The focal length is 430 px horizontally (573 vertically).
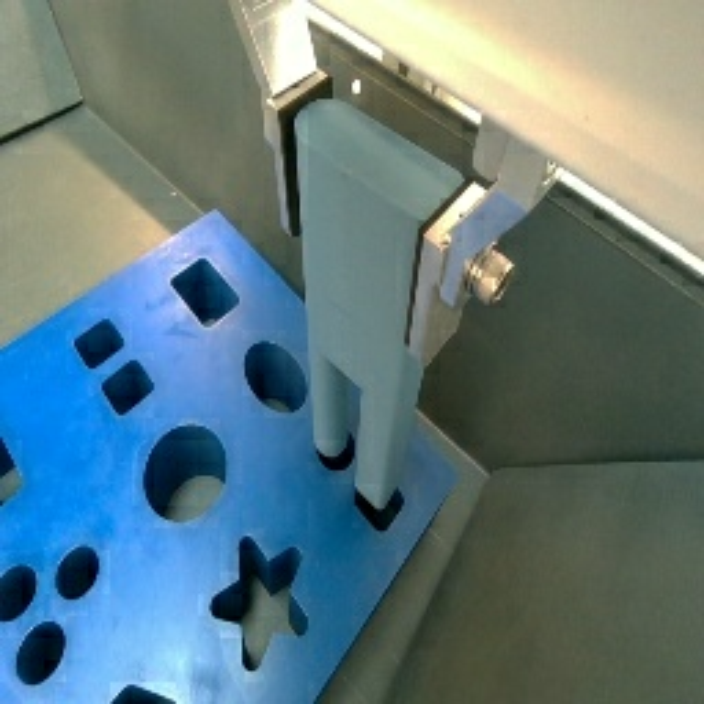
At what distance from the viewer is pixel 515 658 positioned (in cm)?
20.5

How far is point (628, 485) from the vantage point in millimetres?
232

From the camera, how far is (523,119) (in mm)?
73

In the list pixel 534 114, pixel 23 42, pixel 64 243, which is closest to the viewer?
pixel 534 114

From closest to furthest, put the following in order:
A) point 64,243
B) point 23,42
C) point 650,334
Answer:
1. point 650,334
2. point 64,243
3. point 23,42

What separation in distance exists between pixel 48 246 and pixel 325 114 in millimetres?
339

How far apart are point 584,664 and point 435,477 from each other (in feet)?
0.308

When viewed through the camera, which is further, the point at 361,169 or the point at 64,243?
the point at 64,243

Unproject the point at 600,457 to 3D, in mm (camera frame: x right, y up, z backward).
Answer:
(156, -48, -258)

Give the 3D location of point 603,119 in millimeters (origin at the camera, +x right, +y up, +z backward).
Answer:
(40, 27, -65)

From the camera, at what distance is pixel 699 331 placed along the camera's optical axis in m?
0.207

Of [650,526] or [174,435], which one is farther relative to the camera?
[174,435]

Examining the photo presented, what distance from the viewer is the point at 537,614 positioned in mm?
212

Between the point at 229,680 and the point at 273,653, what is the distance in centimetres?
2.1

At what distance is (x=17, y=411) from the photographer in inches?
9.30

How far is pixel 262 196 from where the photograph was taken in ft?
1.143

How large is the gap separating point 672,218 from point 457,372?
238 millimetres

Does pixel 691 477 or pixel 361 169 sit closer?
pixel 361 169

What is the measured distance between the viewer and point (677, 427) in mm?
227

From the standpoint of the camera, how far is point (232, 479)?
23.2 centimetres

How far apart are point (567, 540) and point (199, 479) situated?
221 mm

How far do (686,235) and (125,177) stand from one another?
17.77 inches

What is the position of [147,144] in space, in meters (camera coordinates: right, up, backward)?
(-0.192, 0.152, -0.416)
